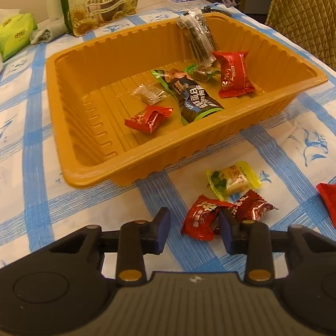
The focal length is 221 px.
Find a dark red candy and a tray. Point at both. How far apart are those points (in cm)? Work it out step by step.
Dark red candy: at (201, 221), depth ≈ 16.0 cm
Tray: at (89, 175), depth ≈ 11.8 cm
Difference in the image plane ≈ 7.6 cm
Depth difference = 16.0 − 11.8 = 4.2 cm
Straight-line distance = √(difference in the image plane² + depth difference²) = √(7.6² + 4.2²) = 8.7 cm
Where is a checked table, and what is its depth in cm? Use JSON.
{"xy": [305, 155], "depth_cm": 22.2}
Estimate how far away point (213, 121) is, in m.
0.151
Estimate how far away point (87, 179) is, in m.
0.116
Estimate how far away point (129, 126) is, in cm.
21.5
